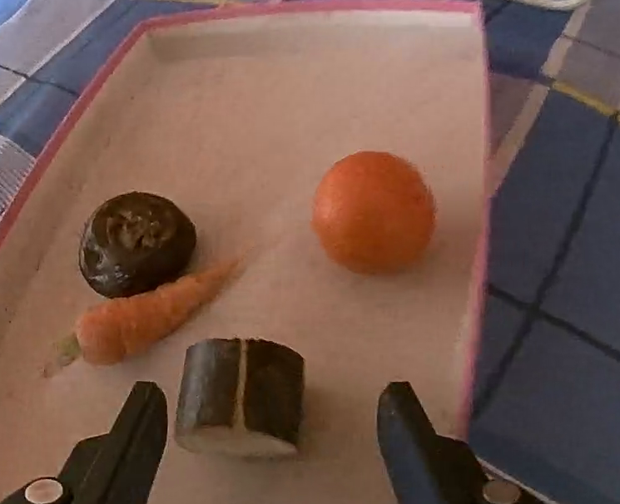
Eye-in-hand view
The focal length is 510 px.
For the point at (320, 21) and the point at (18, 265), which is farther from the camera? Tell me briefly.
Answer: the point at (320, 21)
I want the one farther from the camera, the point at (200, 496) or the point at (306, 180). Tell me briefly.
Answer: Probably the point at (306, 180).
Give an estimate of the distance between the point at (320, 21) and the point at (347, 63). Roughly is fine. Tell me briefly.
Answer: 3 cm or so.
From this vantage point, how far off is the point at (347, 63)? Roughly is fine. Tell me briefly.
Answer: 24 cm.
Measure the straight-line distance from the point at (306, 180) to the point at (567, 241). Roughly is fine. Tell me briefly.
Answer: Straight line: 10 cm.
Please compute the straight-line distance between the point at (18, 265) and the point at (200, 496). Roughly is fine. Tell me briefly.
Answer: Roughly 13 cm in a straight line.
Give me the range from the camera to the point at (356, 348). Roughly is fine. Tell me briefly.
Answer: About 16 cm from the camera.
